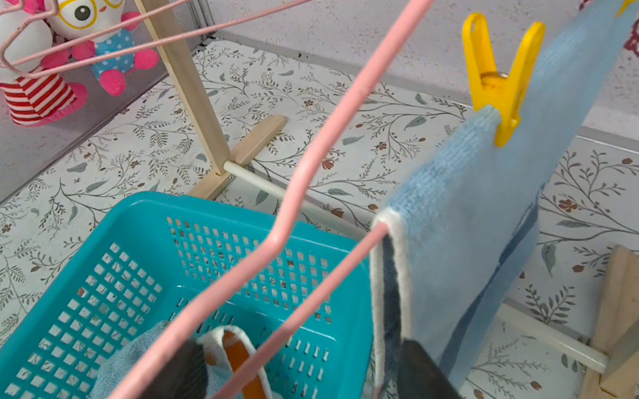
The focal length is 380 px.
Q1. From where this photo was taken, how far away is the spot at column 100, row 240?
A1. 0.345 m

Q2. Camera-to-spot at column 222, row 363 range?
A2. 0.315 m

Q3. Any idea how far the spot at column 579, row 321 is from the spot at column 100, row 240?
A3. 0.425 m

Q4. Does the spot at column 579, row 321 lie farther from the camera than the spot at column 279, row 57? Yes or no?
A4. no

